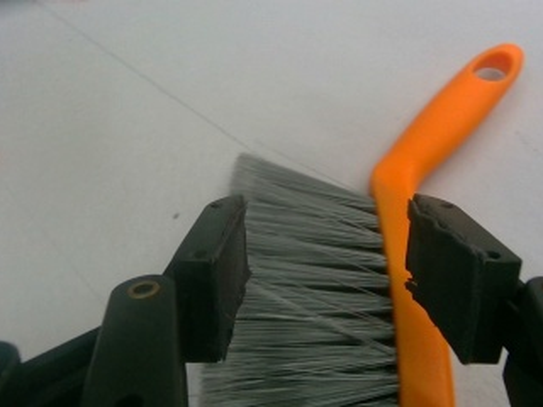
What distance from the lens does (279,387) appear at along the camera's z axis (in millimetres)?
110

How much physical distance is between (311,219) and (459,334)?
8.9 cm

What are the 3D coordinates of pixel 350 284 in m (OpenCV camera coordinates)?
(0.029, 0.029, 0.132)

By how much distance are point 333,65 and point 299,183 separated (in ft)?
0.267

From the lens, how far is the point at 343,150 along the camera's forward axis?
6.90 inches

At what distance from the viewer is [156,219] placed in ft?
0.554

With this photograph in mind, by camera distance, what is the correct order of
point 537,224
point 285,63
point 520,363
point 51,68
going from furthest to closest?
1. point 51,68
2. point 285,63
3. point 537,224
4. point 520,363

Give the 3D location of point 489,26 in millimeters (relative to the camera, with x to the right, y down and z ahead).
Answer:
(127, -104, 206)

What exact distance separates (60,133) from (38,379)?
17.7 centimetres

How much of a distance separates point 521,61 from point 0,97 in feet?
0.950

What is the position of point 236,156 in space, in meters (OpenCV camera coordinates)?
(-0.017, -0.023, 0.181)

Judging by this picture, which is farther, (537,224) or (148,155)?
(148,155)

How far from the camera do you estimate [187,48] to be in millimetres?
229

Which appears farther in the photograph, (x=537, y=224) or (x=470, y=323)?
(x=537, y=224)

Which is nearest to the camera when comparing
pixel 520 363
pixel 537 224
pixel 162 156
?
pixel 520 363

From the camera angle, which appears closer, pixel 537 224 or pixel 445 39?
pixel 537 224

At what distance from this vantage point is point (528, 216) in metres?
0.146

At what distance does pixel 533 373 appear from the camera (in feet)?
0.191

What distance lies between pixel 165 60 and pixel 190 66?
0.062 ft

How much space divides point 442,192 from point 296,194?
6.4 cm

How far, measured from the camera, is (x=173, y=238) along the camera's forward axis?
16.3cm

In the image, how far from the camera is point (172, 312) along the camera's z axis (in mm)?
62

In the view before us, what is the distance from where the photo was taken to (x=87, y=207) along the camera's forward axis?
0.580 feet
